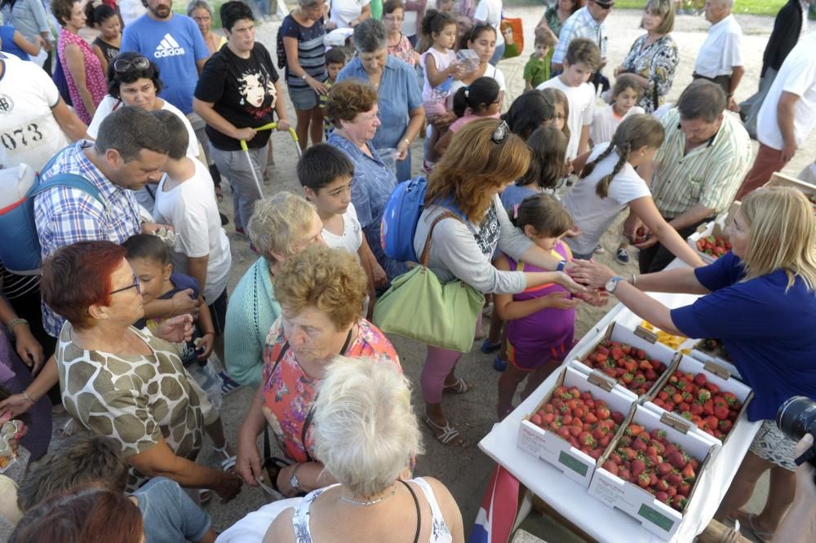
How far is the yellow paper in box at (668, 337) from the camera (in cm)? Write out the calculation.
Opposite edges: (641, 327), (690, 348)
True size ~ 29.9 cm
Size in the image = sqrt((690 - 641)**2 + (348 - 327)**2) = 53 px
Focal length ~ 510 px
Depth = focal length * true size / size in the image = 510 * 29.9 / 53 = 287.7 cm
